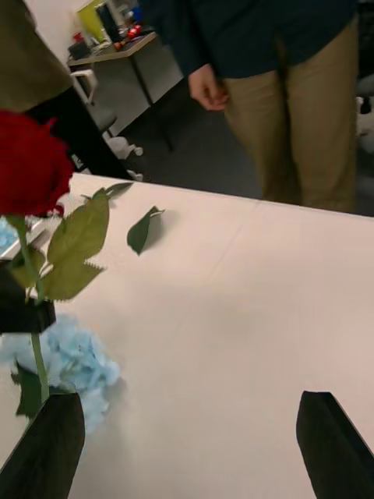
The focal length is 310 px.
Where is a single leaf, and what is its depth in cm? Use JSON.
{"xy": [144, 229], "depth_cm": 58.3}
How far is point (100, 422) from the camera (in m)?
0.382
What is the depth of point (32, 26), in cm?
120.5
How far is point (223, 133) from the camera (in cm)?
225.8
